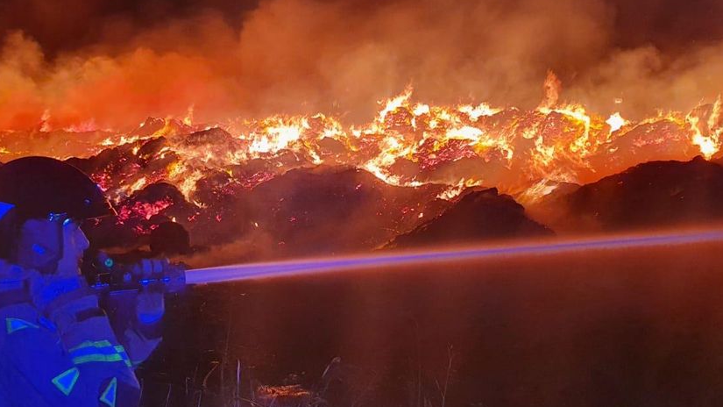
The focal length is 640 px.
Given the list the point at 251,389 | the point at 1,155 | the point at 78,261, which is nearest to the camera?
the point at 78,261

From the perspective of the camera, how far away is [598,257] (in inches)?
398

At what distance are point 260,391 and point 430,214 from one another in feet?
22.5

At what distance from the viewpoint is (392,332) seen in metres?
9.74

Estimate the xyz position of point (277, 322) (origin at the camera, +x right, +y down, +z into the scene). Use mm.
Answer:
(-1329, 1869, 10062)

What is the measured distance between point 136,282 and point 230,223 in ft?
39.0

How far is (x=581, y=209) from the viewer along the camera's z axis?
11.6 m

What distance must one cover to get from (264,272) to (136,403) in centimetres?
796

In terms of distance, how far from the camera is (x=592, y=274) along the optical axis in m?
9.66

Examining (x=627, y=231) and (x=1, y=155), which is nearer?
(x=627, y=231)

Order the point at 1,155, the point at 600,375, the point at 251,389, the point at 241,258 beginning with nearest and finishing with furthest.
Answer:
the point at 251,389, the point at 600,375, the point at 241,258, the point at 1,155

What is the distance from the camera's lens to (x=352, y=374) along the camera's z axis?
894cm

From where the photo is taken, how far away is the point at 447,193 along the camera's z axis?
43.9ft

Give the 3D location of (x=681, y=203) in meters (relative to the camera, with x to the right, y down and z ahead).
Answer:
(5.02, 0.01, 10.57)

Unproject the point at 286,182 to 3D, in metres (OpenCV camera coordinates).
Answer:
(-1.73, -0.47, 14.64)

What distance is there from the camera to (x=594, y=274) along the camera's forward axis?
31.6ft

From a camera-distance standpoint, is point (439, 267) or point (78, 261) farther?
point (439, 267)

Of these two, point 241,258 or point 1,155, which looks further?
point 1,155

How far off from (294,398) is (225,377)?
149 cm

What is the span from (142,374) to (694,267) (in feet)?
24.3

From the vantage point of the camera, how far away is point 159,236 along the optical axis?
12.1 metres

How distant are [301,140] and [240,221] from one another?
3.16m

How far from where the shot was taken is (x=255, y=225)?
553 inches
